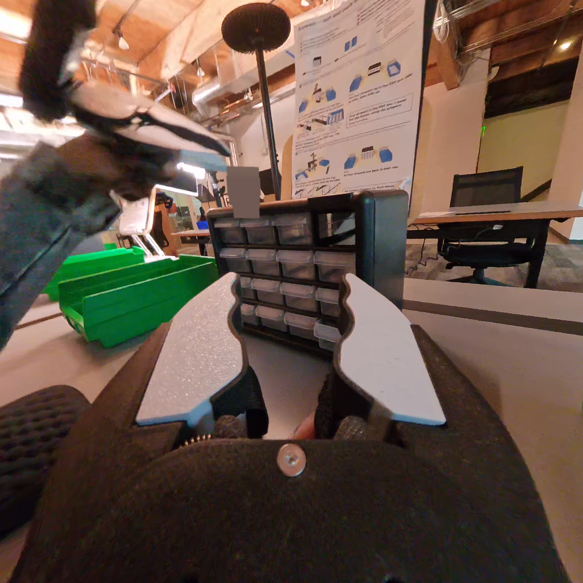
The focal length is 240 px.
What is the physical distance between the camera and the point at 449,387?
69mm

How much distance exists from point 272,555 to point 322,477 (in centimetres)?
1.4

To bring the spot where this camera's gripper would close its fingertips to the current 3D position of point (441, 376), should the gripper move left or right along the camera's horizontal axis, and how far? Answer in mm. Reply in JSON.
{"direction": "right", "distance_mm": 45}

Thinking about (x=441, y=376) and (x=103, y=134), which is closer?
(x=441, y=376)

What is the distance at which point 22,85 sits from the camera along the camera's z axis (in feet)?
0.685

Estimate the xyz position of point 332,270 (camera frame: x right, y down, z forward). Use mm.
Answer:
(50, -26, 299)

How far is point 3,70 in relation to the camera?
3355 millimetres

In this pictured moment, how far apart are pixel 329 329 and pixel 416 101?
0.442 m

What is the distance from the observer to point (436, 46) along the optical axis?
11.696 ft

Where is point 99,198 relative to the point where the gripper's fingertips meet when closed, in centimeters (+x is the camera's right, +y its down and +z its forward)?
(-20.6, -9.1, 11.8)

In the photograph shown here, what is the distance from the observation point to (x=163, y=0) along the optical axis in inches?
119.35

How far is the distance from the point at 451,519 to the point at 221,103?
609.3 centimetres

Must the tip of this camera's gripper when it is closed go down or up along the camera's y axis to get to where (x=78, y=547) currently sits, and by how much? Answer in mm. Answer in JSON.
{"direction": "down", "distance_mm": 49}

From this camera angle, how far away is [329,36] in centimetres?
52.5

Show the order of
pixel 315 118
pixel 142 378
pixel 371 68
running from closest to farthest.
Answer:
pixel 142 378 → pixel 371 68 → pixel 315 118

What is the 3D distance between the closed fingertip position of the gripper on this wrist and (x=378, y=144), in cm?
47.1

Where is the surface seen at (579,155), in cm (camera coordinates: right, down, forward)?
(385.0, -181.3, 327.0)

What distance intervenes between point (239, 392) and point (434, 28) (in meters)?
4.523

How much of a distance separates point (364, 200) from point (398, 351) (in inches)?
7.58

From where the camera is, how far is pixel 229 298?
0.344 feet

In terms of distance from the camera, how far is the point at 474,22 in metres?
4.122

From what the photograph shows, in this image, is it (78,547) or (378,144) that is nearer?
(78,547)

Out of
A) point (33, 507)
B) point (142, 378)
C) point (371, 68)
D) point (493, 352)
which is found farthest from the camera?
point (371, 68)

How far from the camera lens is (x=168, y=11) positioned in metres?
3.211

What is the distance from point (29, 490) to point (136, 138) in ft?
1.023

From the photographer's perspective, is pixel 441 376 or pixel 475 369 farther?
pixel 475 369

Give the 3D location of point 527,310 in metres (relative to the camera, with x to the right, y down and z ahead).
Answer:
(0.402, 0.033, 0.417)
